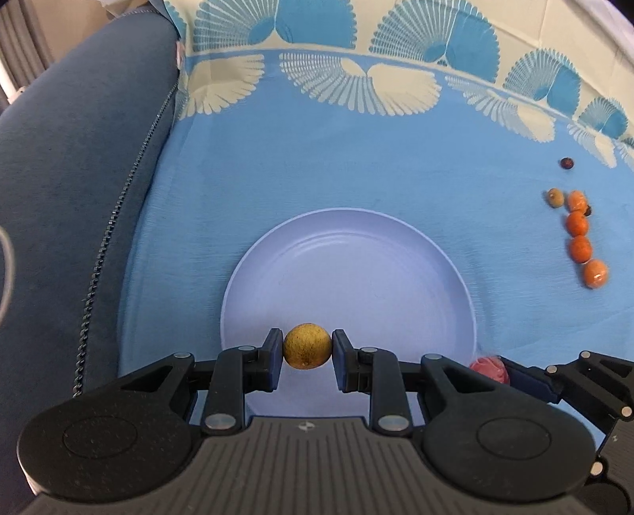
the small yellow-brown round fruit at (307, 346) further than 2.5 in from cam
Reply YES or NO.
YES
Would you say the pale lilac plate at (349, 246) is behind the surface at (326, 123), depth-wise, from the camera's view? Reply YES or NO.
NO
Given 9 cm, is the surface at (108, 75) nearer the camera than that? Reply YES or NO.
NO
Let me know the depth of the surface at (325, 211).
25.5 cm
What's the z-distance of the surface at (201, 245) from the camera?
26.3 cm
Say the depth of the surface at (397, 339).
22.6 cm
